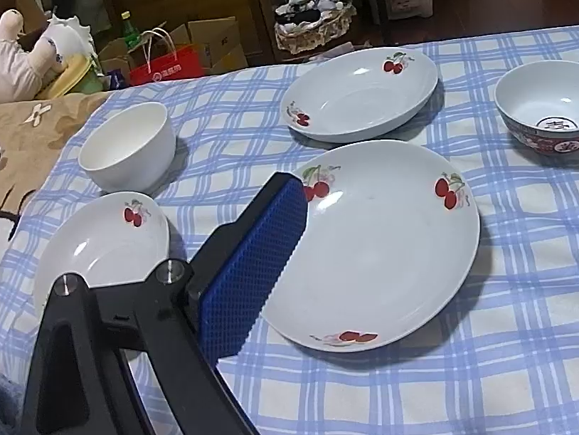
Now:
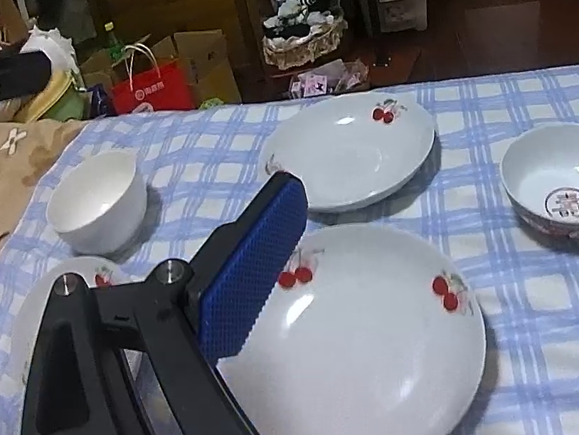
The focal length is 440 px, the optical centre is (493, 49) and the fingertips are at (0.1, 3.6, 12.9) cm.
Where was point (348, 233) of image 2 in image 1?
[362, 149]
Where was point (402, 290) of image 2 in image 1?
[408, 197]
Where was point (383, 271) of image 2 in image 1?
[391, 182]
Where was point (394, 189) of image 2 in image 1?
[402, 120]
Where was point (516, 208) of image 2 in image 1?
[509, 129]
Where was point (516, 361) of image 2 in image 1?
[508, 254]
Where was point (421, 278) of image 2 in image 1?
[425, 183]
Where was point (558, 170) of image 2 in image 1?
[546, 102]
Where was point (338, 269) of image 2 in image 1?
[351, 183]
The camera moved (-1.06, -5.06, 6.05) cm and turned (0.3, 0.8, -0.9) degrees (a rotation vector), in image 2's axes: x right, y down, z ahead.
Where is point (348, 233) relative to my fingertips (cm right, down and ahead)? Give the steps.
In image 1: (362, 149)
Lens distortion: too large to triangulate
Depth ~ 29.6 cm
Right of the camera ~ -10.8 cm
Down from the camera ~ 13.7 cm
From the fingertips = (right, down, depth) - fingertips = (-10.8, 13.7, 29.6) - (0.1, 3.6, 12.9) = (-10.9, 10.1, 16.7) cm
If I closed now, would that point be between the fingertips? no
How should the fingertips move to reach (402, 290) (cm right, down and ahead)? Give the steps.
In image 1: (408, 197)
Lens distortion: too large to triangulate
Depth ~ 27.3 cm
Right of the camera ~ -6.4 cm
Down from the camera ~ 17.1 cm
From the fingertips = (right, down, depth) - fingertips = (-6.4, 17.1, 27.3) - (0.1, 3.6, 12.9) = (-6.5, 13.5, 14.4) cm
If I closed now, would that point be between the fingertips? no
